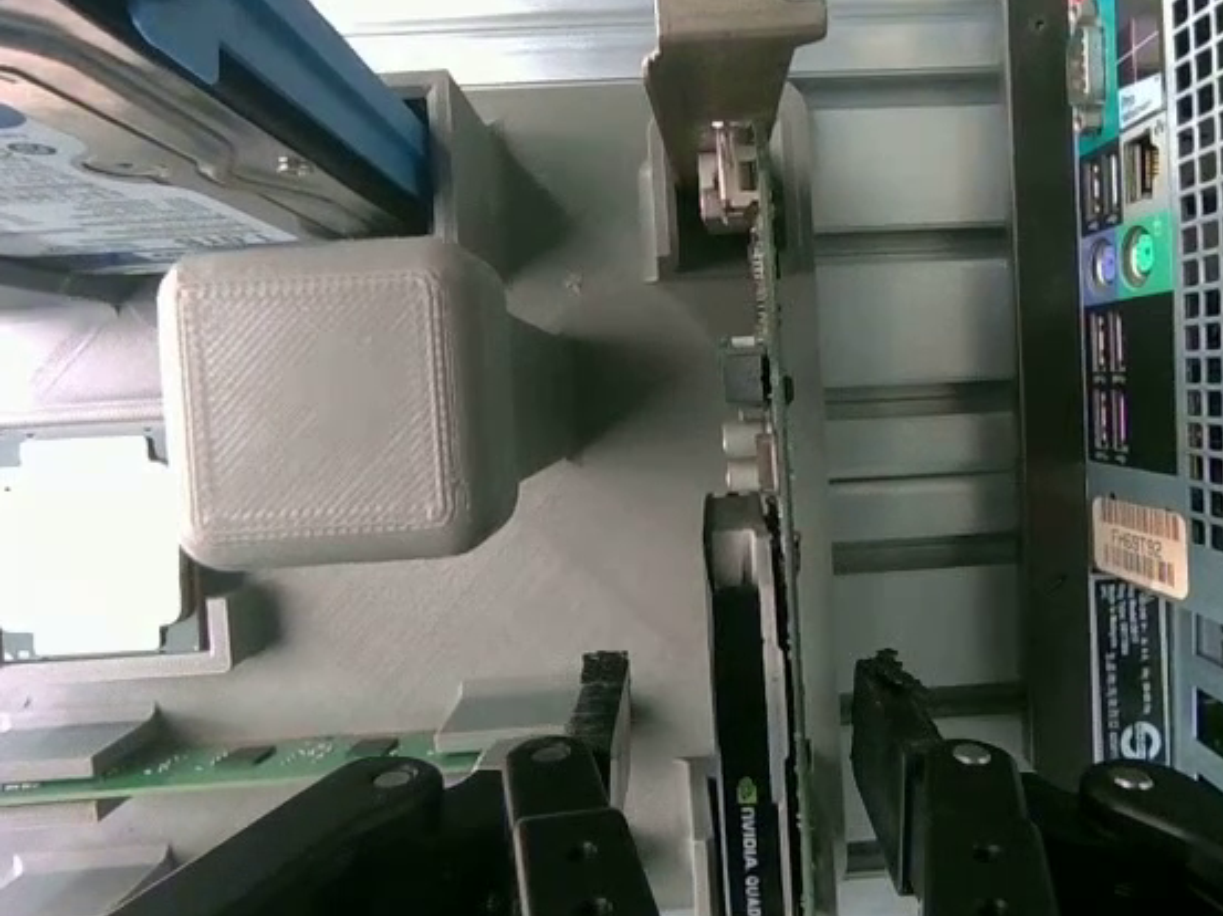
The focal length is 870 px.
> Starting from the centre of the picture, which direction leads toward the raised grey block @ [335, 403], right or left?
left
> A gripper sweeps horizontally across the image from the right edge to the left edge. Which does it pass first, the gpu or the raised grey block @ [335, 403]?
the gpu
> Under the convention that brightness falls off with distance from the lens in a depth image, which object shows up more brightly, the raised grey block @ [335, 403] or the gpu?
the raised grey block
